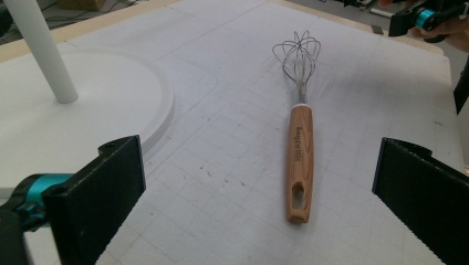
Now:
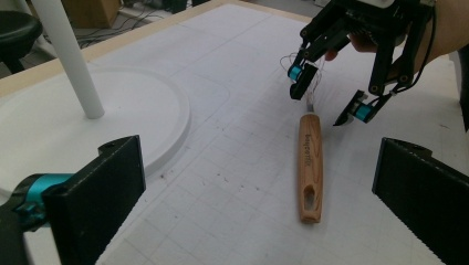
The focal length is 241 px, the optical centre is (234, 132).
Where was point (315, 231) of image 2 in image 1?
[303, 231]
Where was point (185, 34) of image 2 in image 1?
[173, 17]
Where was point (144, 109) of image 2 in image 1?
[123, 95]
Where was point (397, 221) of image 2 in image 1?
[389, 221]
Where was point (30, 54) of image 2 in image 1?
[10, 34]
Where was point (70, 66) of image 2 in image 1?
[34, 42]
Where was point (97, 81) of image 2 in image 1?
[73, 62]
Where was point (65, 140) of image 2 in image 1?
[31, 126]
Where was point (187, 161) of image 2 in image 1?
[167, 153]
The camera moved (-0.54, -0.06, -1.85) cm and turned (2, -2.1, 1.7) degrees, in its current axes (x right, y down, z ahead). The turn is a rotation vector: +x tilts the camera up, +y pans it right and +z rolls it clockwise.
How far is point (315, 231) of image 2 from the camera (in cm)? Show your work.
Same point in image 1: (303, 231)
Lens distortion: small
With the camera's turn undone = (303, 231) rotated by (-2, 2.1, -1.7) degrees = (317, 240)
Parallax in y = 240 − 231 = 9 px, too small to triangulate
Estimated depth ≈ 19.6 cm
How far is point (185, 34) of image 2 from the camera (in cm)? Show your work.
Same point in image 1: (173, 17)
Lens distortion: small
With the camera's turn undone = (173, 17) rotated by (-2, 2.1, -1.7) degrees = (180, 30)
Parallax in x = 180 − 185 = -5 px, too small to triangulate
Estimated depth ≈ 46.3 cm
